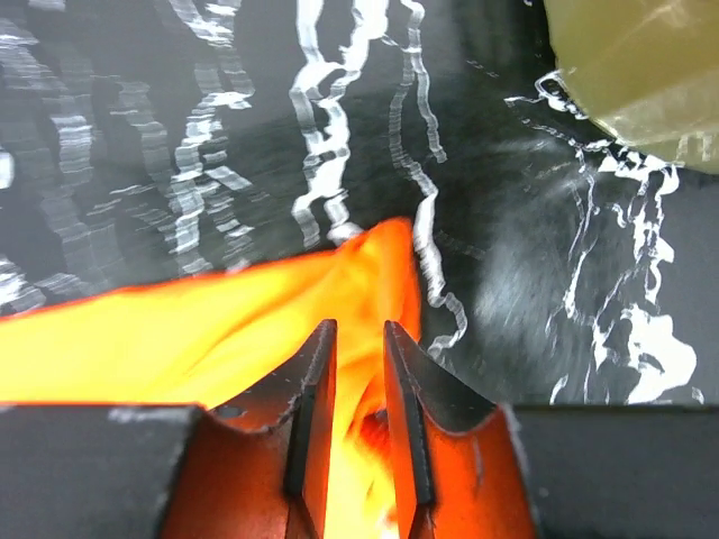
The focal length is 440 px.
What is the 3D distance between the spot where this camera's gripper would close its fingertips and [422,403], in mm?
69

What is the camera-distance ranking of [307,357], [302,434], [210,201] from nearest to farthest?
[302,434] → [307,357] → [210,201]

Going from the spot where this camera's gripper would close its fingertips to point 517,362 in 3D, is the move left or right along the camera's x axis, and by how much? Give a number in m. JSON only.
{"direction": "right", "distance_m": 0.073}

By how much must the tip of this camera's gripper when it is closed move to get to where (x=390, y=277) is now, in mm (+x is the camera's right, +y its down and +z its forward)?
(13, -18, 42)

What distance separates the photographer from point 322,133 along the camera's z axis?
0.20 metres

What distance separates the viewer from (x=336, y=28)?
0.19m

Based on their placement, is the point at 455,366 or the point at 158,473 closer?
the point at 158,473

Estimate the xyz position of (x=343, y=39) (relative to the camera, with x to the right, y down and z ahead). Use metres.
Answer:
(-0.009, -0.104, 0.194)

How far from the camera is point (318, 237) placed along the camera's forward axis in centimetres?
21.1

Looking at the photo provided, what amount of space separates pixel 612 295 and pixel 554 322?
0.089 ft

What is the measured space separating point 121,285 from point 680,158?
266mm

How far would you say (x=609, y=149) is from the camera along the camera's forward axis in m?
0.18

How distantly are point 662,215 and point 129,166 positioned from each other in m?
0.25

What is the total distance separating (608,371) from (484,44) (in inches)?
6.06

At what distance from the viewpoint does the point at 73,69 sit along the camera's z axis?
0.22 metres

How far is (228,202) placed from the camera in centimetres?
21.6

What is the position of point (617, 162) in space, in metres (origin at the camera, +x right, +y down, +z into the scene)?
(0.106, -0.047, 0.183)

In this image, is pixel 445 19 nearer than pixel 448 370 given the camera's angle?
Yes

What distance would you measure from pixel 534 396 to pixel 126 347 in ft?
0.68

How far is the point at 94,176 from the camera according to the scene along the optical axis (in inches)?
8.92

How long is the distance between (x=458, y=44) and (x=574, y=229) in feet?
0.31

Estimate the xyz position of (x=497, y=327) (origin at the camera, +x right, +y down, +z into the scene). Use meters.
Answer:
(0.061, 0.024, 0.203)

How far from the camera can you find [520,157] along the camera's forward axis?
190mm

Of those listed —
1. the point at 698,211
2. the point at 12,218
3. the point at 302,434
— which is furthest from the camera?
the point at 12,218

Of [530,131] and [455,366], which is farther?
[455,366]

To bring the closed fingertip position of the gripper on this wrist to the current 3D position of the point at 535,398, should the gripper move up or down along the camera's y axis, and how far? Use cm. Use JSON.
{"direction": "down", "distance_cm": 3.9}

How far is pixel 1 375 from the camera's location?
0.780 ft
